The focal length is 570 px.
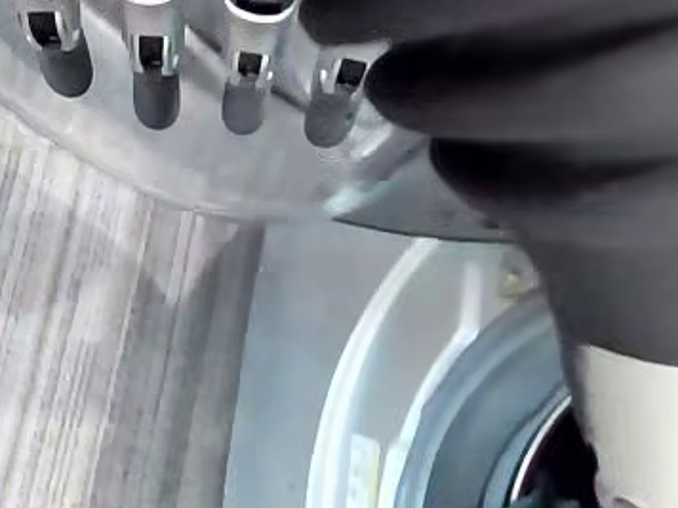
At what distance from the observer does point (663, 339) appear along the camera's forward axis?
4.79 inches

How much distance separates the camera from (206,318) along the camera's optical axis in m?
0.609

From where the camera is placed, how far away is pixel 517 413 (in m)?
0.362

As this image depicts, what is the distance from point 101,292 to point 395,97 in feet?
1.776

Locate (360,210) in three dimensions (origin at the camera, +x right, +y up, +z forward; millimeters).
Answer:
(10, 22, 290)

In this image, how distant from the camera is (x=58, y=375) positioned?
538mm

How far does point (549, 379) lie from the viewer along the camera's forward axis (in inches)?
13.88

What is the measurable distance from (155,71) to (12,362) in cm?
46.8

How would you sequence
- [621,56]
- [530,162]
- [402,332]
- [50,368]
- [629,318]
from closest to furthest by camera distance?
[621,56]
[530,162]
[629,318]
[402,332]
[50,368]

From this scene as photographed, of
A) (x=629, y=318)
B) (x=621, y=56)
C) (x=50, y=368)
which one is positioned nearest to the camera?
(x=621, y=56)

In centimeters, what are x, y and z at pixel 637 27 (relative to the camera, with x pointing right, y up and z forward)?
(3.0, 2.3, 6.0)

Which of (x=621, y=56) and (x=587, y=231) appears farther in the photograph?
(x=587, y=231)

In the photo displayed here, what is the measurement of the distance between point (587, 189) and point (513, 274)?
26.3cm

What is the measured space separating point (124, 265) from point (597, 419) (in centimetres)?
50.3

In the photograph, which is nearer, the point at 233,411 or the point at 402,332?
the point at 402,332

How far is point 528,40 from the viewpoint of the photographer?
6.4cm

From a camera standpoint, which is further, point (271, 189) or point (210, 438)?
point (210, 438)

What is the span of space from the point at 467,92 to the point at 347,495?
421 millimetres

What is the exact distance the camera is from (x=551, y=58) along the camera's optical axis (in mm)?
64

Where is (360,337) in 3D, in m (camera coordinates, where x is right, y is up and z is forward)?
(0.014, -0.062, 0.442)

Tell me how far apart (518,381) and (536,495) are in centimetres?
6.5

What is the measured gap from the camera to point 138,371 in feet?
1.879

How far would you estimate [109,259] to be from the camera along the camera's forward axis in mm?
565
